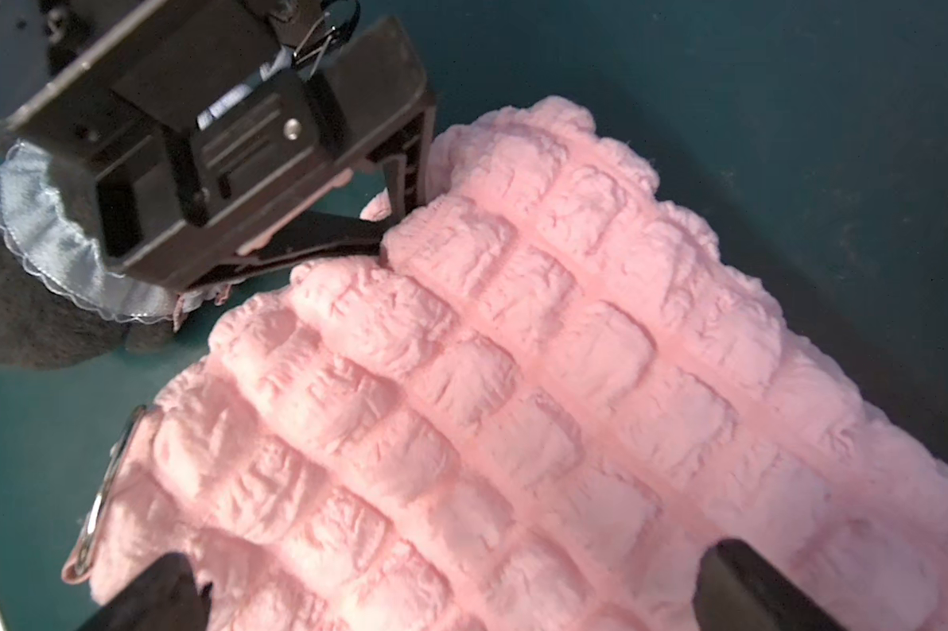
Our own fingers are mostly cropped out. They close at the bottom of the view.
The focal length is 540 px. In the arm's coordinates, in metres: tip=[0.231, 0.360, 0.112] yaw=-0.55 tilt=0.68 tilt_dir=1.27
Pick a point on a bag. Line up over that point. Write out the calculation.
Bag: pixel (499, 453)
Where the gripper would land: (466, 540)
Error right in the image: about 0.009 m
Error up in the image: about 0.020 m
Image right, in the arm's axes = (cos(yaw), sin(yaw)) = (cos(-0.55), sin(-0.55)) = (0.853, -0.523)
Image up, in the arm's axes = (-sin(yaw), cos(yaw)) = (0.523, 0.853)
Move = error right * image right + error up * image up = 0.009 * (0.853, -0.523) + 0.020 * (0.523, 0.853) = (0.018, 0.012) m
Target = tip + move = (0.231, 0.360) + (0.018, 0.012) = (0.249, 0.372) m
Distance to move = sqrt(0.018^2 + 0.012^2) = 0.022 m
Lined up to begin with (within 0.02 m)? 0.022 >= 0.02, so no
